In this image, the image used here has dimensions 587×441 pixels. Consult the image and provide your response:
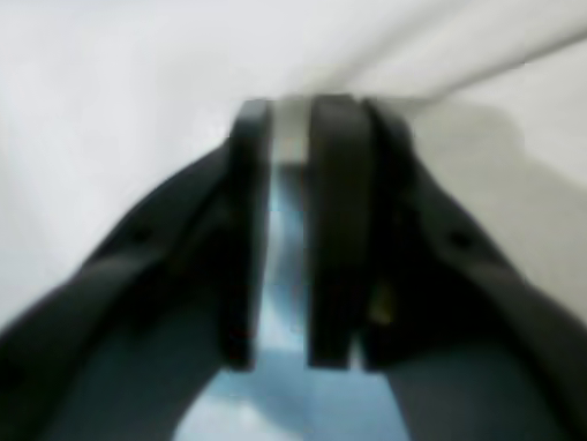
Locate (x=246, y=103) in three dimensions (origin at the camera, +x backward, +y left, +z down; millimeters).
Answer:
(-123, 9, -23)

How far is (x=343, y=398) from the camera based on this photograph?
0.134 m

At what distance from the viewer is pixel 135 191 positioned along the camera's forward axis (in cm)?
13.5

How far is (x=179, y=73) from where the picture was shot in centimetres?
12.6

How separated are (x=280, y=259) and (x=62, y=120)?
5.7cm

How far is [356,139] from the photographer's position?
10.1 centimetres

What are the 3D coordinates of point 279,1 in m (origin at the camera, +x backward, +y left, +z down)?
(-0.118, 0.003, -0.042)

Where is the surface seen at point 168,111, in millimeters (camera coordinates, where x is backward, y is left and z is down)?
(-129, 25, -23)

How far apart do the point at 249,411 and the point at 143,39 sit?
82mm

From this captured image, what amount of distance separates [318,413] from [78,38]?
0.094m

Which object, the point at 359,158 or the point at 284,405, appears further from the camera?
the point at 284,405

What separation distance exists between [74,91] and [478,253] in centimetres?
9.2

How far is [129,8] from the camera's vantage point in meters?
0.126

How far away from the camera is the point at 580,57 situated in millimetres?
107

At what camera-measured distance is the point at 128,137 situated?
0.133 metres

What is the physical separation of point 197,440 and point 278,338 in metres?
0.033

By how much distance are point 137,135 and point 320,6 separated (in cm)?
4.6

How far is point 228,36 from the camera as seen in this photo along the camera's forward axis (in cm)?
12.2

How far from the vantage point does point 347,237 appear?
3.84 inches
